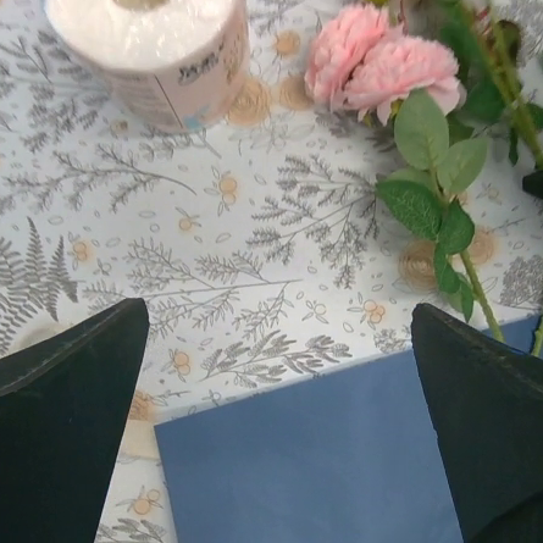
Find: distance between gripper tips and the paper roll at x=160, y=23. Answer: The gap between the jaw tips and the paper roll at x=160, y=23 is about 185 millimetres.
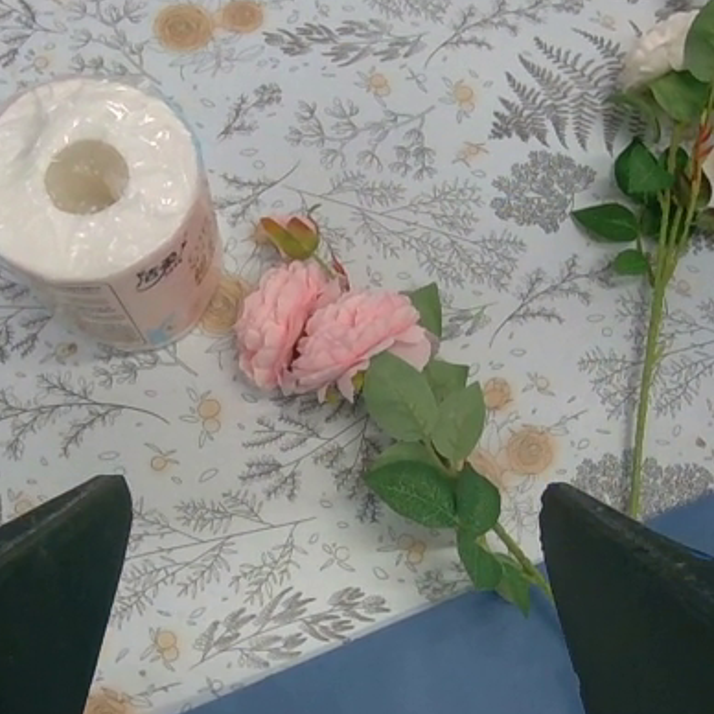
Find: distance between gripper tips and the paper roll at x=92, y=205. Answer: The gap between the jaw tips and the paper roll at x=92, y=205 is about 251 millimetres.
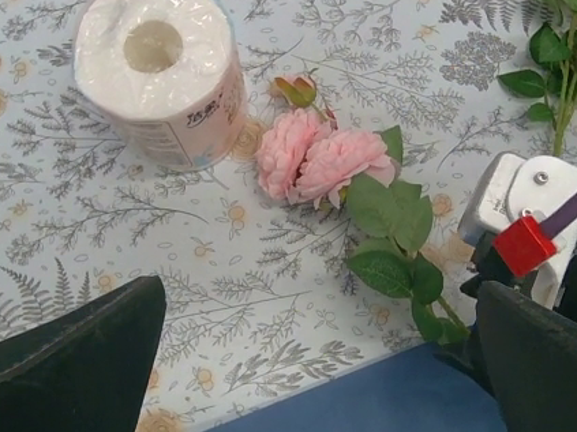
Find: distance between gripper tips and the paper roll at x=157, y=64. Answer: The gap between the jaw tips and the paper roll at x=157, y=64 is about 268 millimetres.
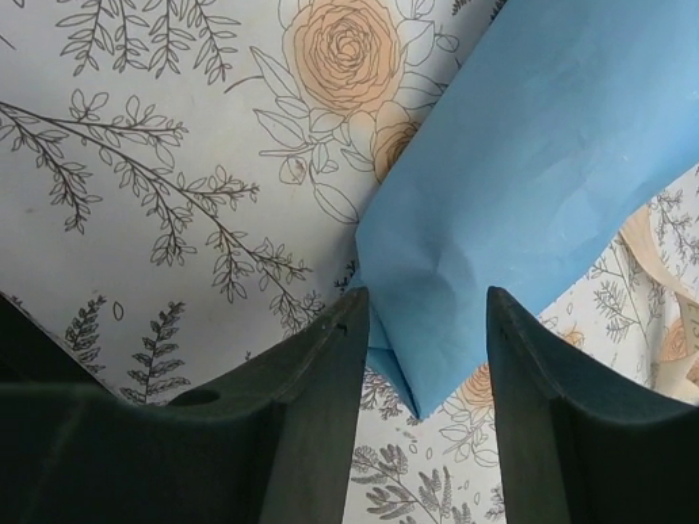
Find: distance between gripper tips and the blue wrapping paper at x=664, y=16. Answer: The gap between the jaw tips and the blue wrapping paper at x=664, y=16 is about 113 millimetres.
